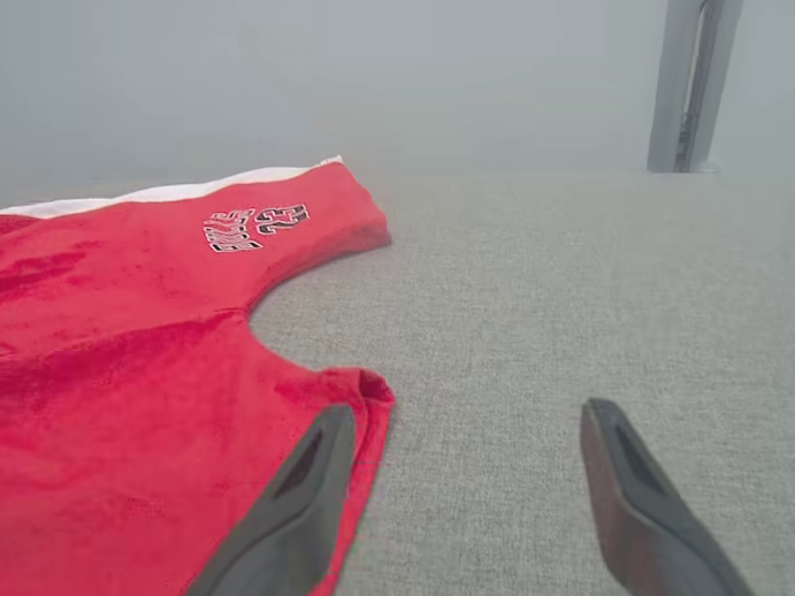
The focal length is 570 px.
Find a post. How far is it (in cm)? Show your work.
Pixel: (690, 36)
Opposite edges: (663, 35), (732, 44)
Size in the image = √((732 - 663)² + (44 - 35)²) = 70 px
Physical size ≈ 6.8 cm
Distance from the camera = focal length · physical size / size in the image = 570 · 6.8 / 70 = 55.4 cm
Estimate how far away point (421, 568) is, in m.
0.177
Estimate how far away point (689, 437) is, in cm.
20.5
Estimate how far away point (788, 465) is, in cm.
19.4
